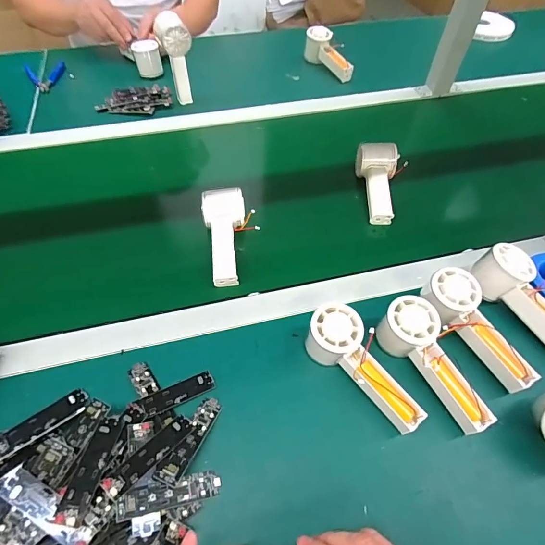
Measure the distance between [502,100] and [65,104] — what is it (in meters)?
0.91

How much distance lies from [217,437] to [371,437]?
0.535 feet

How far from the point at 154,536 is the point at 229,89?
816 millimetres

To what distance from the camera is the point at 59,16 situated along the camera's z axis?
3.097 feet

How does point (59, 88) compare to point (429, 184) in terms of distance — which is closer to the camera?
point (59, 88)

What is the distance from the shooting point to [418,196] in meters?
0.93

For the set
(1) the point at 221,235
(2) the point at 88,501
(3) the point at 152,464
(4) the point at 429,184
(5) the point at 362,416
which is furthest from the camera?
(4) the point at 429,184

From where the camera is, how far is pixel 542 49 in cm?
149.6

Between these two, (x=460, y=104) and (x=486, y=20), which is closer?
(x=460, y=104)

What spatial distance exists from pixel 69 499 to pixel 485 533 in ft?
1.24

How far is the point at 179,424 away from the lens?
0.37 metres

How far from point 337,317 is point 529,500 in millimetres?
258

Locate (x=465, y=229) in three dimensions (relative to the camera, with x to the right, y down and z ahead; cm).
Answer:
(48.1, -10.7, 89.7)

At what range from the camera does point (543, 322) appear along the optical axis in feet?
1.42

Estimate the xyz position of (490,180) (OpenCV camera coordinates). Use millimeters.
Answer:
(509, -214, 843)

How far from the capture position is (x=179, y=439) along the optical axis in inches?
14.15

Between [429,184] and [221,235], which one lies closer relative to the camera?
[221,235]

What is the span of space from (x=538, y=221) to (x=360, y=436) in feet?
2.32

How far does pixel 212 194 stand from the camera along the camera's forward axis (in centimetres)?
52.1

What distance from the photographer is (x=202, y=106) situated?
0.77m

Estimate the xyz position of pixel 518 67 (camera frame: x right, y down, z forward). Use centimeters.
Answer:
(108.6, -90.6, 159.5)

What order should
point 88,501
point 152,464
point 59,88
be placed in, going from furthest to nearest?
point 59,88, point 152,464, point 88,501

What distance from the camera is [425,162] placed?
89.3 cm
